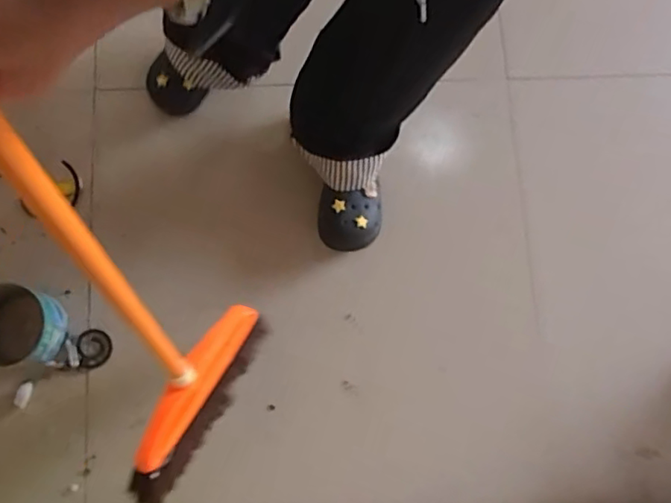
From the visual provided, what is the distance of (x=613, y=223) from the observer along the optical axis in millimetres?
1170

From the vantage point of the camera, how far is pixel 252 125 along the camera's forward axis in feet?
3.472

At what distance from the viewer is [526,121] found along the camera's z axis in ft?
3.883

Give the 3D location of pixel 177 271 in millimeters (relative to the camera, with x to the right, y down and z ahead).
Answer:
(-278, 35, 989)

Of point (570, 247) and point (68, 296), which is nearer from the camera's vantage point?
point (68, 296)

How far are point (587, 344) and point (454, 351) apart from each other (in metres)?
0.231

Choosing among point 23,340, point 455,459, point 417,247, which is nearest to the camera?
point 23,340

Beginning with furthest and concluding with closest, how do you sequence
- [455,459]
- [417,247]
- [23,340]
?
1. [417,247]
2. [455,459]
3. [23,340]

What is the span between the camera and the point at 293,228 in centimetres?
109.4

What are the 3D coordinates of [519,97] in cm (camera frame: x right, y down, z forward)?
(35.1, -30.0, 118.0)

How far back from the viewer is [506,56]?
3.835 ft

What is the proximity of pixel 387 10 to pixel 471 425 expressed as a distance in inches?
27.55

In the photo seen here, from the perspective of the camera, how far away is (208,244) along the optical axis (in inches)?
40.33

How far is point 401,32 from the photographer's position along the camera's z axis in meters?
0.753

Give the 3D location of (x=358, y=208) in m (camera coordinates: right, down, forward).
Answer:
(0.034, -0.072, 0.986)

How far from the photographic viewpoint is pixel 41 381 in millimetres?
917

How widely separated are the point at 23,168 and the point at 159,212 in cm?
66.2

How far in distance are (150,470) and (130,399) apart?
23.7 cm

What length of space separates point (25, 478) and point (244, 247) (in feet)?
1.734

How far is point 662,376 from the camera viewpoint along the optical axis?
3.583 feet

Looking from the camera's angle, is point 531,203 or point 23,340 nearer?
point 23,340

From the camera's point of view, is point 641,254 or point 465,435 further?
point 641,254

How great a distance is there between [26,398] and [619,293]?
1.056 meters
